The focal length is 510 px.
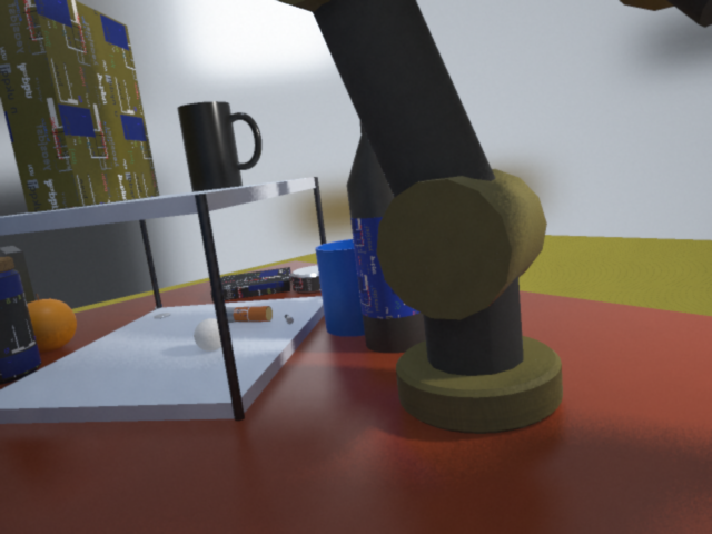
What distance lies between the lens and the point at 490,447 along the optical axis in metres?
0.357

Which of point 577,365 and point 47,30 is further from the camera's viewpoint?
point 47,30

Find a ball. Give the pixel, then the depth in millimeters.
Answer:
[207,335], 571 millimeters

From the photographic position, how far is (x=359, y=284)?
1.864 ft

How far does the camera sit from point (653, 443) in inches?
13.34

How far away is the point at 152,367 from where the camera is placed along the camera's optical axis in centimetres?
55.9

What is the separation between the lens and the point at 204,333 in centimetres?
57.2

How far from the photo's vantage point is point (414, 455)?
0.358 m

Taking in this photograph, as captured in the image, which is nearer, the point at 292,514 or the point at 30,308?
the point at 292,514

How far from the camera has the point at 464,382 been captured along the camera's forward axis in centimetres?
38.4

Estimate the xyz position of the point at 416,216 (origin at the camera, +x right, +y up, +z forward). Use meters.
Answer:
(0.044, 0.037, 0.368)

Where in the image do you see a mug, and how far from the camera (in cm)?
(215, 145), 64.9 cm

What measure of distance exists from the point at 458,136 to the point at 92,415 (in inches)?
16.22

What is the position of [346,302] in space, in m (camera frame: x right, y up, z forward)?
(-0.012, -0.043, 0.621)

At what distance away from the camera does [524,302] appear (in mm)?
684

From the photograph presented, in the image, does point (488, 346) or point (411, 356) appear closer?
point (488, 346)

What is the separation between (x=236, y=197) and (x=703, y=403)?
0.420 m

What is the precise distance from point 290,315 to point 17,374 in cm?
33.7

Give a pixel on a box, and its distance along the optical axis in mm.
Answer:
(72,106), 538 mm

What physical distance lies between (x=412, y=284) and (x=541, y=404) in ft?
0.426

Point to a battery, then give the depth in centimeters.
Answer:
(249, 314), 68.1 centimeters
